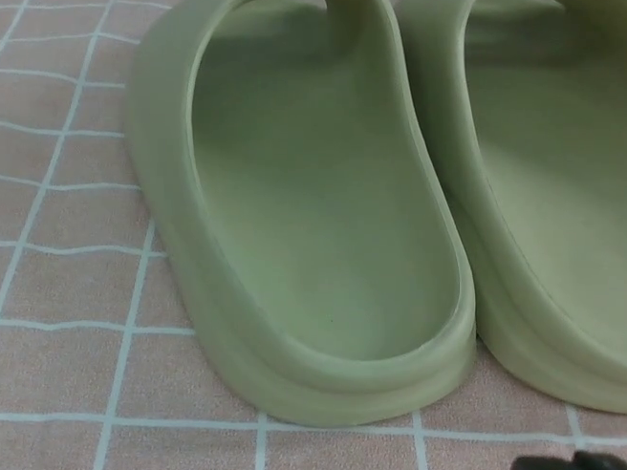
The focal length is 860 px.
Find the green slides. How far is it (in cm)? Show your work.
Pixel: (341, 193)
Edges: (162, 240), (430, 162)
Span in pixels = √((430 - 162)² + (240 - 162)²) = 279 px
True span ≈ 9.8 cm
Distance = focal length × true span / span in pixels = 860 × 9.8 / 279 = 30.2 cm
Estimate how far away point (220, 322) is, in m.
0.274
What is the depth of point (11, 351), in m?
0.297
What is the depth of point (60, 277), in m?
0.323
